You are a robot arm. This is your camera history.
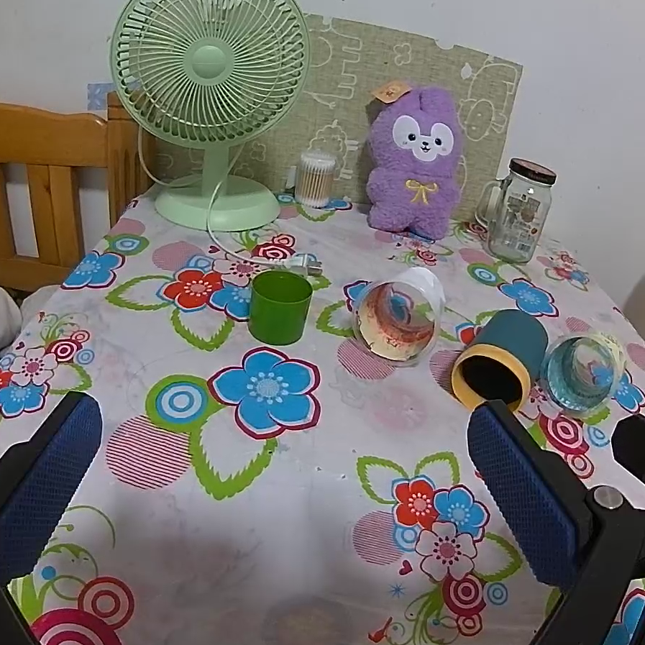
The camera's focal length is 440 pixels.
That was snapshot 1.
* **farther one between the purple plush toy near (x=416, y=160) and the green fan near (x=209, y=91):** The purple plush toy
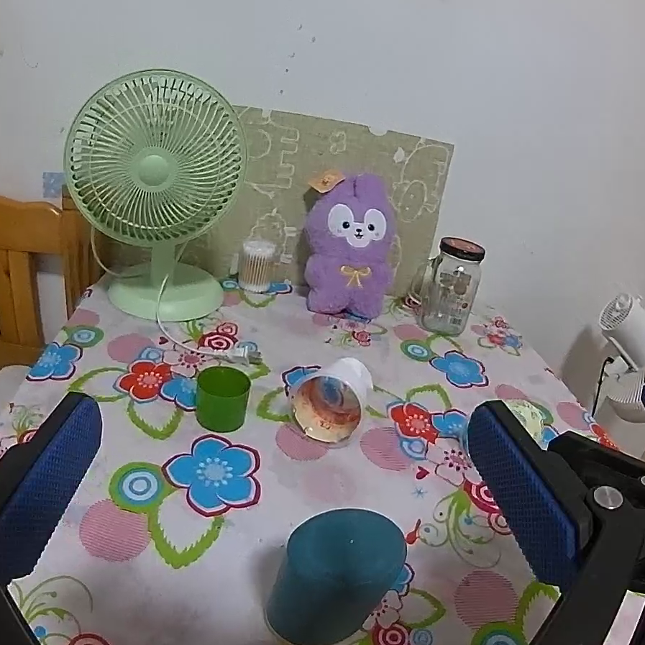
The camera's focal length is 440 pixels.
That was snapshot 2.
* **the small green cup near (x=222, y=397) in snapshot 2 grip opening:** 5.0 centimetres
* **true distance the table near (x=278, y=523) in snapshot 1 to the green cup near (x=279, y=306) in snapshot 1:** 17.5 centimetres
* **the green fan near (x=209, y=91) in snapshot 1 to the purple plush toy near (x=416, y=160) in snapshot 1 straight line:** 30.1 centimetres
